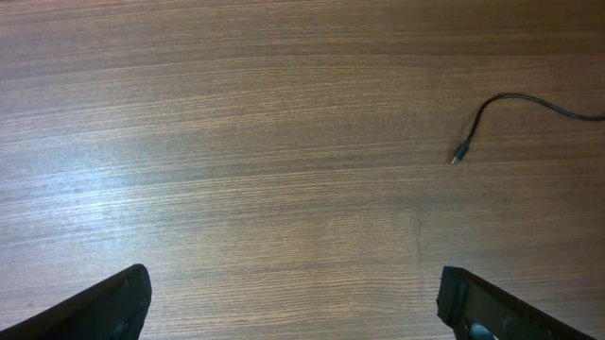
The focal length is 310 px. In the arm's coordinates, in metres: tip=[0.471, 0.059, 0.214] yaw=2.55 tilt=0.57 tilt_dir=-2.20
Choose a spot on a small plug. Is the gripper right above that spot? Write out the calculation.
Small plug: pixel (463, 149)
Going straight down, the gripper lands at: (295, 234)
Error right in the image: about 0.177 m
Error up in the image: about 0.089 m
Image right, in the arm's axes = (cos(yaw), sin(yaw)) = (cos(2.55), sin(2.55)) = (-0.830, 0.558)
Image up, in the arm's axes = (-sin(yaw), cos(yaw)) = (-0.558, -0.830)
Move = error right * image right + error up * image up = 0.177 * (-0.830, 0.558) + 0.089 * (-0.558, -0.830) = (-0.197, 0.025) m
New position = tip + move = (0.471, 0.059) + (-0.197, 0.025) = (0.274, 0.084) m
Length of the move = sqrt((-0.197)^2 + 0.025^2) = 0.199 m
Lined up (within 0.02 m)? 0.199 >= 0.02, so no
